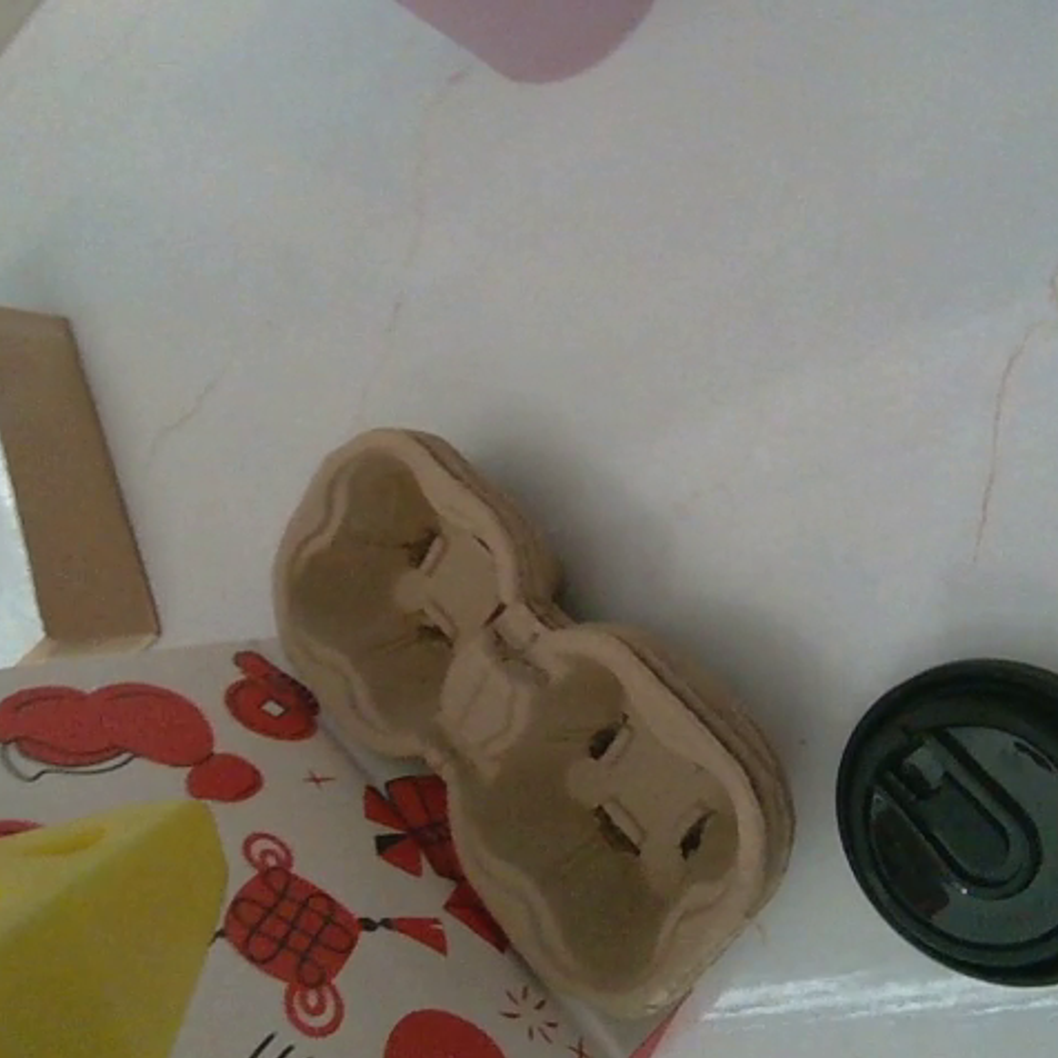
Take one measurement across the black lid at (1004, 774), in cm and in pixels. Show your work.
True size ≈ 8.7 cm
Endpoints: (933, 958), (1045, 672)
Apparent size = √((1045 - 933)² + (958 - 672)²) = 307 px
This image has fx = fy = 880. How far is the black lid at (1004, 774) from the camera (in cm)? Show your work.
Depth = focal length · true size / apparent size = 880 · 8.7 / 307 = 24.9 cm
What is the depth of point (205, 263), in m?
0.448
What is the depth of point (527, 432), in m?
0.348
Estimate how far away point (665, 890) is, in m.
0.296
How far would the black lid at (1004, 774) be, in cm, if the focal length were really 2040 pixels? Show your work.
Depth = focal length · true size / apparent size = 2040 · 8.7 / 307 = 57.8 cm
